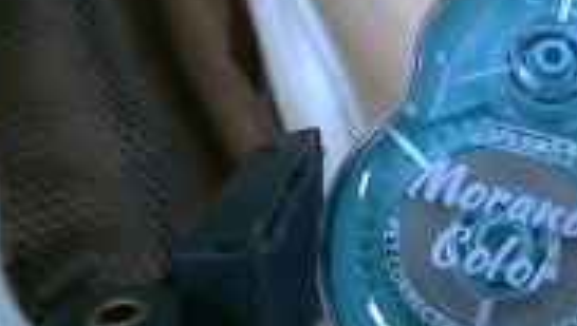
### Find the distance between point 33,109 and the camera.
About 20.4 cm.

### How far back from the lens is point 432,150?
About 8.9 cm.

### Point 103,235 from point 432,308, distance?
About 12.0 cm.

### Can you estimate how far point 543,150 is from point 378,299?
About 2.9 cm.

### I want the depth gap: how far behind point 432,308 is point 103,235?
About 10.2 cm.

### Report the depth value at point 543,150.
About 8.4 cm.

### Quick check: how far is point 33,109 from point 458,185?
About 14.8 cm.

